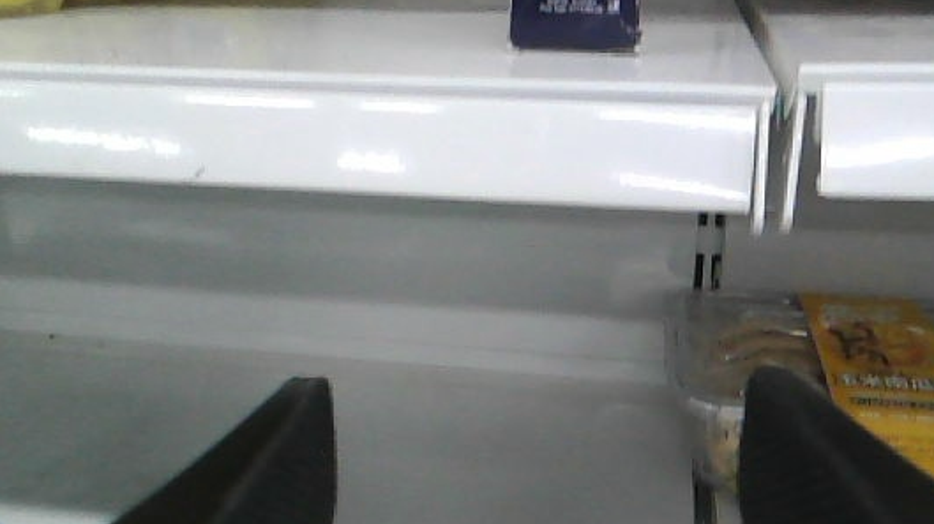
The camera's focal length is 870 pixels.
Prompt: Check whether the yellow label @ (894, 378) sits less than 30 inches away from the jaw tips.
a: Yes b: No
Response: a

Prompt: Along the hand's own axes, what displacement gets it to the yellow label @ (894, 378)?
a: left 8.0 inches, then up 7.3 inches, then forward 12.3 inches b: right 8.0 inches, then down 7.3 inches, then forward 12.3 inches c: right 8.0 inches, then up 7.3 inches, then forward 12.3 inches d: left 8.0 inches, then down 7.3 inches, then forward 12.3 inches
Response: b

